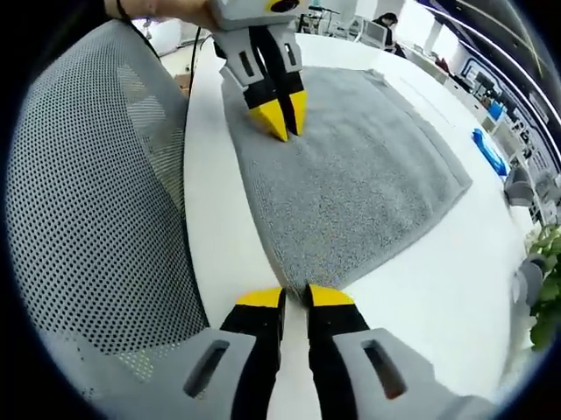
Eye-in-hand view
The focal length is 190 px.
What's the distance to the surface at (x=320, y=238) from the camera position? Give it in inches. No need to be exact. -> 6 inches
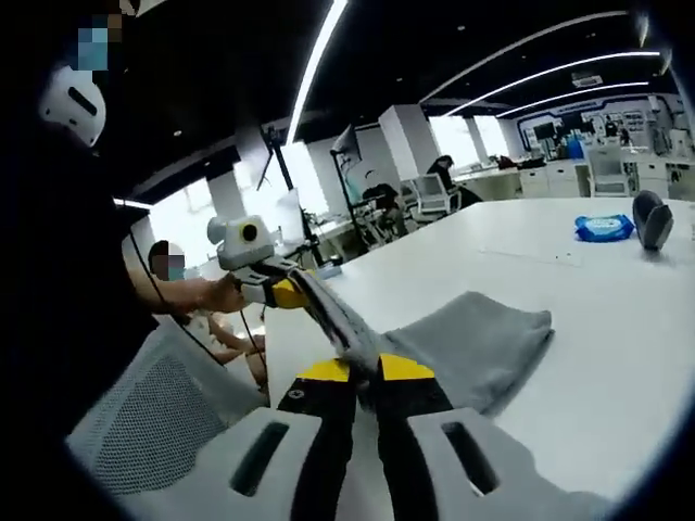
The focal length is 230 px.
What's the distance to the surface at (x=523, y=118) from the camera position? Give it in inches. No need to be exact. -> 190 inches
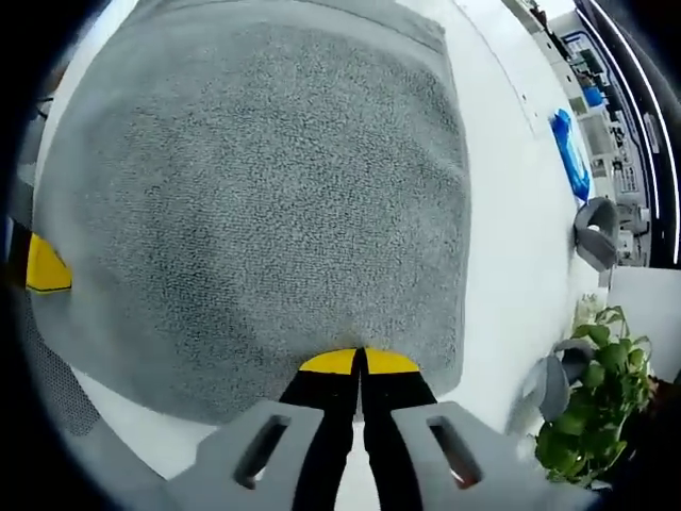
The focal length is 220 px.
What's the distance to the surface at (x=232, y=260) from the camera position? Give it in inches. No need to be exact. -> 4 inches
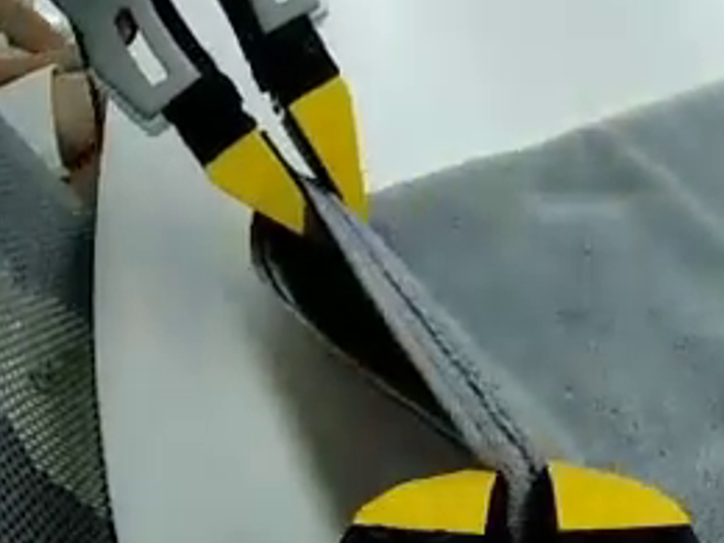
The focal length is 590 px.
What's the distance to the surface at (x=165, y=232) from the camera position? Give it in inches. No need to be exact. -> 10 inches
